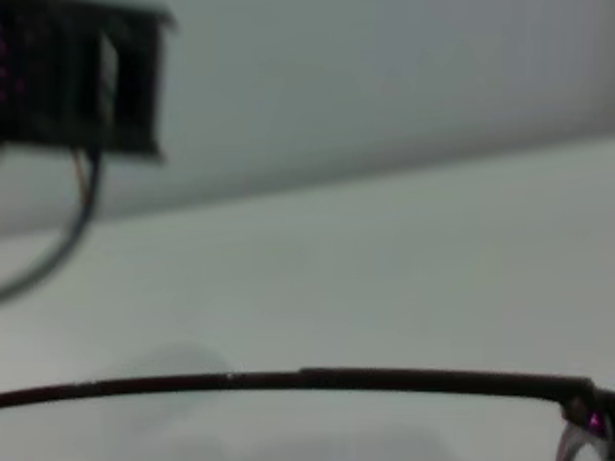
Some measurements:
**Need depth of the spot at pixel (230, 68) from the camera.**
770 mm

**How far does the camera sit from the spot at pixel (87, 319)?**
651 mm

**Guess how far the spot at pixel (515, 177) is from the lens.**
802 mm

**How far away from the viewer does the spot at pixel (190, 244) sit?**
726 mm

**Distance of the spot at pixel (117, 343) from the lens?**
629 mm

